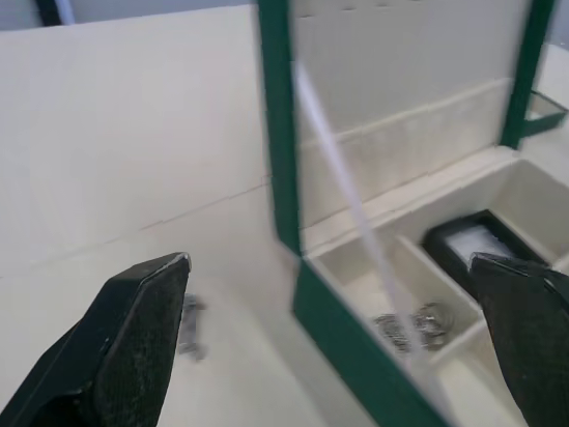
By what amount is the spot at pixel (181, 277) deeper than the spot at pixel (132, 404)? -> 3.0 cm
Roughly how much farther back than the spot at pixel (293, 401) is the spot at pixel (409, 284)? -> 4.9 cm
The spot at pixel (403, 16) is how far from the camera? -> 23.5 cm
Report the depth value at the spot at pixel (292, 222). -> 20.8 cm
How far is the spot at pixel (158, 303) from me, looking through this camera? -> 8.0 cm
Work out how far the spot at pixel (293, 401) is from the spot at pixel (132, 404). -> 18.6 cm
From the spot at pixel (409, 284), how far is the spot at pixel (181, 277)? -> 21.9 cm
